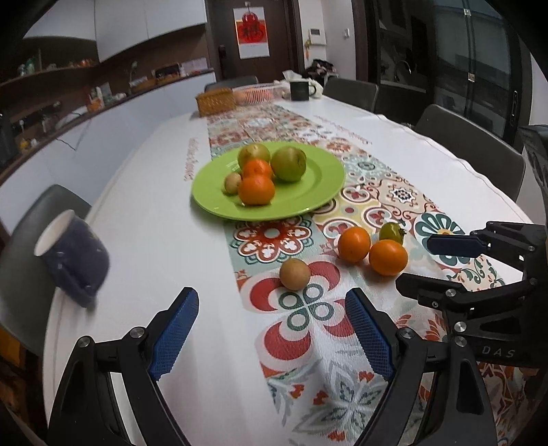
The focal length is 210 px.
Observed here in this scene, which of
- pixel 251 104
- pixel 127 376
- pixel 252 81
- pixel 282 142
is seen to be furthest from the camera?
pixel 252 81

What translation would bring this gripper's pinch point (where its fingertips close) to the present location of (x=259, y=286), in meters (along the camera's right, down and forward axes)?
(-0.011, 0.013, 0.053)

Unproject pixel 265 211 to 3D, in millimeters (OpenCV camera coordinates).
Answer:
(-6, -24, 231)

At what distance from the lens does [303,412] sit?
104 millimetres

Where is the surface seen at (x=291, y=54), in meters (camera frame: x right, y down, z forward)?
(0.223, -2.032, 1.744)

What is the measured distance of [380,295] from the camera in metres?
0.162

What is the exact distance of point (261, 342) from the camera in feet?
0.481

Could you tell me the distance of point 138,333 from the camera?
0.068 meters

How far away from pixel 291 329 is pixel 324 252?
83 millimetres

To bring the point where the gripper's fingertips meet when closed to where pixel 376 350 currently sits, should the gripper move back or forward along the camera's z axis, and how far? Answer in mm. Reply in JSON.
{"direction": "back", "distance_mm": 60}

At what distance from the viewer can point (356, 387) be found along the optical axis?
0.111 m

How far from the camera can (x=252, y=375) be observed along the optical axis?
12.8cm

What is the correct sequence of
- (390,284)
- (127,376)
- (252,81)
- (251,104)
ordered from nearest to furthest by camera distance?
(127,376)
(390,284)
(251,104)
(252,81)

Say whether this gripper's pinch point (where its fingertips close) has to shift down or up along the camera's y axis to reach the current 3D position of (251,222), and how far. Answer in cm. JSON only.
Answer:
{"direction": "up", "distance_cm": 4.7}

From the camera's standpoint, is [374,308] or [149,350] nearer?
[149,350]

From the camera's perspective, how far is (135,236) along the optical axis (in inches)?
9.95

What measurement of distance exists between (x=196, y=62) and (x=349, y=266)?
2222 millimetres

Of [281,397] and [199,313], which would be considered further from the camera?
[199,313]

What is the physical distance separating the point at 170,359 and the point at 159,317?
2.0cm

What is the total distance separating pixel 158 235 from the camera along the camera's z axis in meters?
0.248

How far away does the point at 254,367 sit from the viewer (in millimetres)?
132

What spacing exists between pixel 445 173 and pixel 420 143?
0.554 feet

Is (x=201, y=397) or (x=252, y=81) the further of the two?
(x=252, y=81)

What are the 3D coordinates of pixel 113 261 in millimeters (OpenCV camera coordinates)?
(-210, 38, 221)

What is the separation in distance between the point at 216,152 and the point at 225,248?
0.941ft

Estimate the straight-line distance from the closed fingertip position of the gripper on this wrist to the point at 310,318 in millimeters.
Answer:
53

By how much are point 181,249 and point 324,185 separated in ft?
0.629
